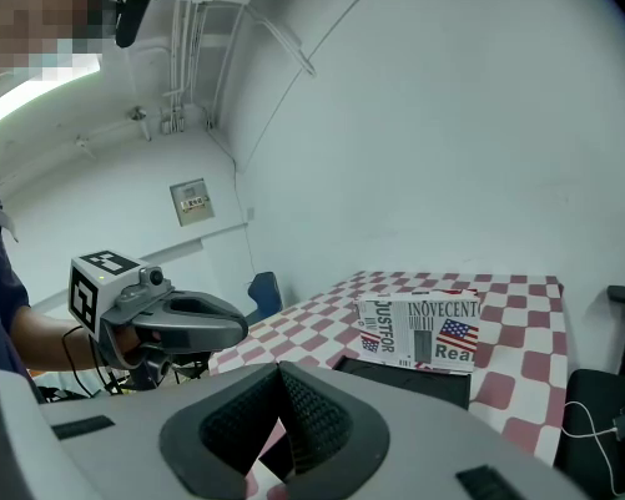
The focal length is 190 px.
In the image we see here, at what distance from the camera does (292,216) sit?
1688 millimetres

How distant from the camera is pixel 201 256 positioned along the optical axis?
217.3 centimetres

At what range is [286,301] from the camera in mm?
2413

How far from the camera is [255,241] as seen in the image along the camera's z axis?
2.52 meters

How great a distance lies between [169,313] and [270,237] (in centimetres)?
210.8

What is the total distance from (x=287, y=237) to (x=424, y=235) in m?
1.29

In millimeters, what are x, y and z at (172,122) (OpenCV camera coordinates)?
(-1729, -1731, 1819)

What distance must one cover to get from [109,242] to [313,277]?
247.4 cm

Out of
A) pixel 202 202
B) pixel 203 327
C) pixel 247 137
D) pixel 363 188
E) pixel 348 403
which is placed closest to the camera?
pixel 348 403

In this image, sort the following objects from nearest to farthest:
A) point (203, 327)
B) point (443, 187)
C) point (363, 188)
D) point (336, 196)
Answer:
point (203, 327), point (443, 187), point (363, 188), point (336, 196)

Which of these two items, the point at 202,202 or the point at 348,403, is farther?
the point at 202,202

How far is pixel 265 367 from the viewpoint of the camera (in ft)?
0.30

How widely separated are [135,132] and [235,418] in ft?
10.46

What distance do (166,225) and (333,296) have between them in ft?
7.26

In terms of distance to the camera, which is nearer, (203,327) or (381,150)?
(203,327)

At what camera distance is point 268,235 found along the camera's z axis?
2.20 metres

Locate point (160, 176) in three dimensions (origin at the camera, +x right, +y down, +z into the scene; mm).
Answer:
(-1912, -1012, 1896)

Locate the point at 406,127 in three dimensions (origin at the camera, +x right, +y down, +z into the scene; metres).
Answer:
(0.427, -0.544, 0.750)

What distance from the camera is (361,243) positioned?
1.18 m

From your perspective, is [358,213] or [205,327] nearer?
[205,327]

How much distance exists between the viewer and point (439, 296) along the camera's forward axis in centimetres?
32.5

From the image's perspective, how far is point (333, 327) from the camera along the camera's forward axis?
0.65 m

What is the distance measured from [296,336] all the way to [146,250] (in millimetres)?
2257
